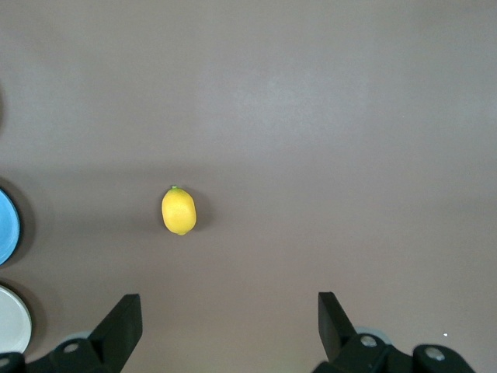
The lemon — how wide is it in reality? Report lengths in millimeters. 59 mm
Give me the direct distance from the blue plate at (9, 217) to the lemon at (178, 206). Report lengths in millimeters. 327 mm
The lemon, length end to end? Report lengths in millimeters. 93 mm
